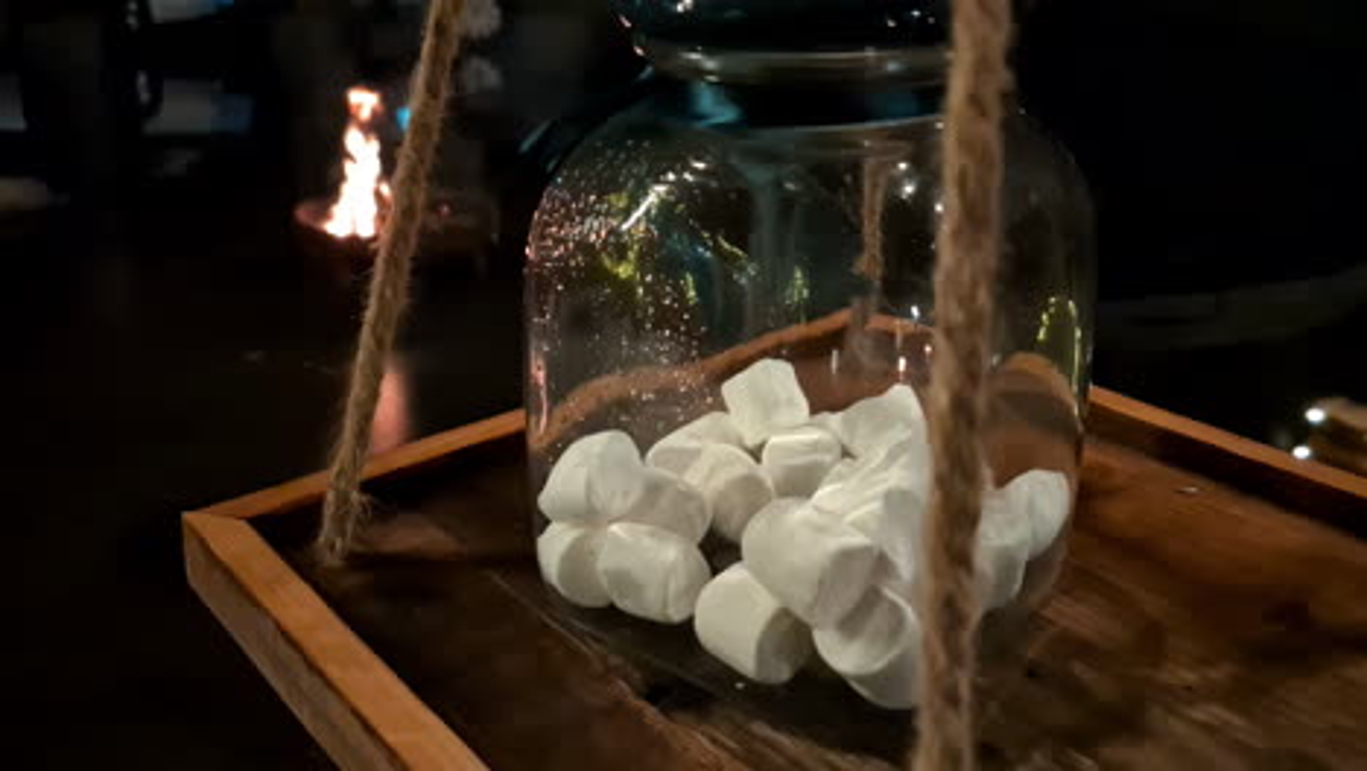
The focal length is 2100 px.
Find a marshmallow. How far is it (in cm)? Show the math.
Position in the image: (810, 559)
Edge pixels: (752, 521), (860, 594)
Apparent span = √((860 - 752)² + (594 - 521)²) = 130 px
True span ≈ 3.1 cm
Depth = focal length × true span / apparent span = 2100 × 3.1 / 130 = 50.1 cm
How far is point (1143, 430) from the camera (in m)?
0.685
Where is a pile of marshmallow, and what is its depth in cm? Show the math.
Position in the image: (784, 530)
Edge pixels: (544, 512), (1052, 541)
Apparent span = √((1052 - 544)² + (541 - 512)²) = 509 px
True span ≈ 13.4 cm
Depth = focal length × true span / apparent span = 2100 × 13.4 / 509 = 55.3 cm
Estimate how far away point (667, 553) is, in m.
0.548
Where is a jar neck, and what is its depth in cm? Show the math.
Position in the image: (801, 83)
Edge pixels: (652, 65), (942, 89)
Apparent span = √((942 - 652)² + (89 - 65)²) = 291 px
True span ≈ 7.5 cm
Depth = focal length × true span / apparent span = 2100 × 7.5 / 291 = 54.1 cm
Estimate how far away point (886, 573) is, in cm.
50.8
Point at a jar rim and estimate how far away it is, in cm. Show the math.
Position in the image: (795, 62)
Edge pixels: (638, 51), (944, 68)
Apparent span = √((944 - 638)² + (68 - 51)²) = 306 px
True span ≈ 7.7 cm
Depth = focal length × true span / apparent span = 2100 × 7.7 / 306 = 52.8 cm
